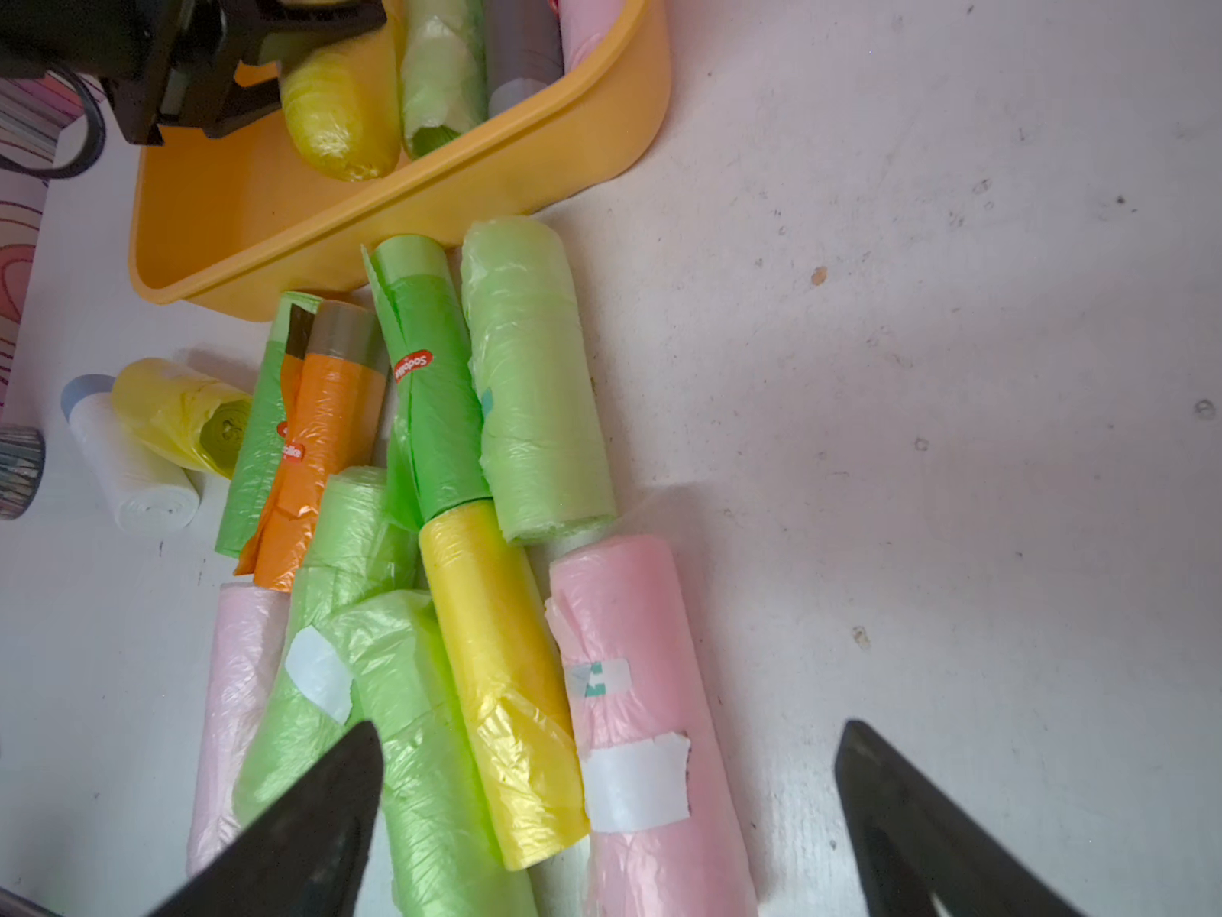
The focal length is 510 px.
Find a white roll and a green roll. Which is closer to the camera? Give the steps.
White roll: pixel (129, 468), depth ≈ 35.0 cm
Green roll: pixel (438, 79), depth ≈ 25.8 cm
Comparison: 25.8 < 35.0
Closer to the camera: green roll
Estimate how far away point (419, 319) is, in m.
0.259
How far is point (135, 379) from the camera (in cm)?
35.8
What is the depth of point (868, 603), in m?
0.192
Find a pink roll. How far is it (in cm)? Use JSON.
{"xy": [637, 675], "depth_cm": 18.1}
